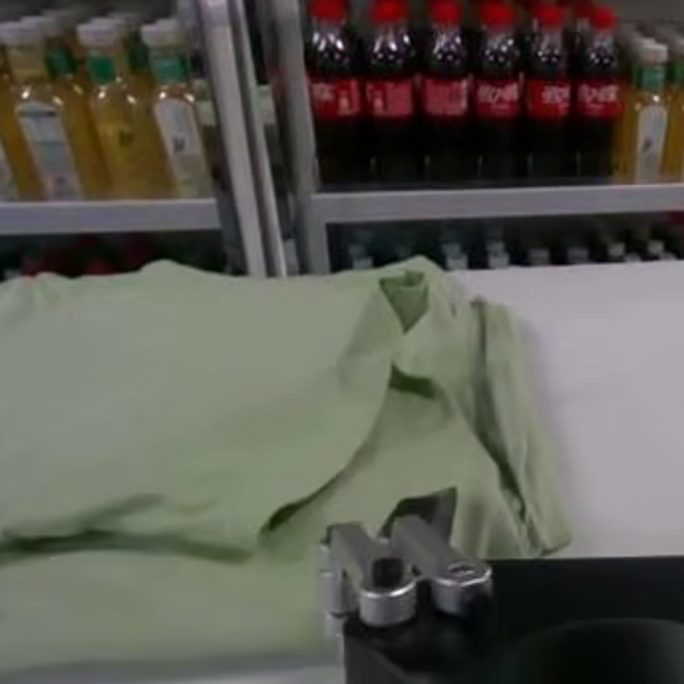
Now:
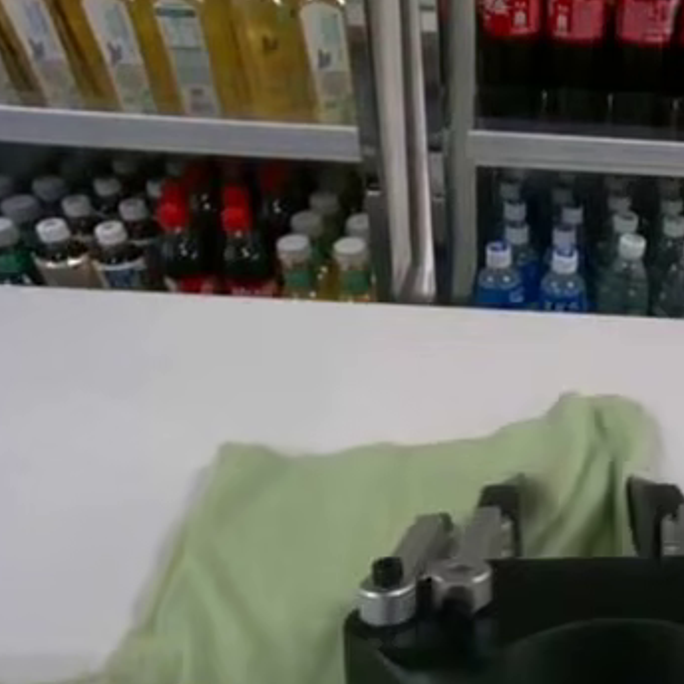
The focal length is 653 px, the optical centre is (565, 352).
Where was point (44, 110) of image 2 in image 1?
out of view
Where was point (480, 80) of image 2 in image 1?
[318, 154]
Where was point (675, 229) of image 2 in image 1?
[498, 262]
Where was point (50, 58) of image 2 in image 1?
out of view
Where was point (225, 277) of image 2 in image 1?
hidden
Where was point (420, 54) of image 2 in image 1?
[262, 133]
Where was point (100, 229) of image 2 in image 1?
out of view
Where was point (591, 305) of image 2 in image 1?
hidden
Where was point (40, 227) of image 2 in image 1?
out of view
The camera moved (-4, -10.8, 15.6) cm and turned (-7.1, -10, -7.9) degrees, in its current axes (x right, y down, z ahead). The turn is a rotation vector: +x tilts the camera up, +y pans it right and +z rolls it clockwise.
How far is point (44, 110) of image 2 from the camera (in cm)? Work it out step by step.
Match in image 1: out of view, so can't triangulate
Depth ~ 68.0 cm
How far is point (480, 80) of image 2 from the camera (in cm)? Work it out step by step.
Match in image 1: (318, 154)
Lens distortion: small
Corrected for the turn = (318, 154) rotated by (7.1, 10, 7.9) degrees = (467, 48)
Parallax in y = 48 - 80 = -32 px
Pixels from centre = 48 - 352 = -304 px
Depth = (focal length * move down - pixels from centre * move ahead) / parallax = (653 * (-10.8) - (-304) * 15.6) / (-32) = (-7052.4 - (-4742.4)) / (-32) = -2310 / (-32) = 72.2 cm
